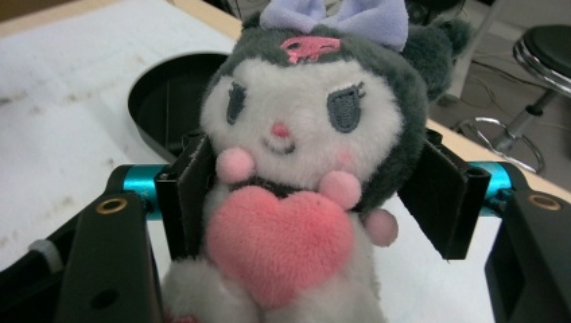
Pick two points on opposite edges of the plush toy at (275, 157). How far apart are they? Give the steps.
Actual size ≈ 5.9 cm
Edge pixels: (209, 138), (394, 192)
Size in pixels = √((394 - 209)² + (192 - 138)²) = 193 px
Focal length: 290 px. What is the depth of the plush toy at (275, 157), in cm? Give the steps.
Distance from the camera = focal length · actual size / size in pixels = 290 · 5.9 / 193 = 8.9 cm
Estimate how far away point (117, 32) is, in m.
0.440
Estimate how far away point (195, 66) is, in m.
0.372
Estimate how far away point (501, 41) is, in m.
1.806
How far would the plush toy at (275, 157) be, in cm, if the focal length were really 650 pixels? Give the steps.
Distance from the camera = focal length · actual size / size in pixels = 650 · 5.9 / 193 = 19.9 cm
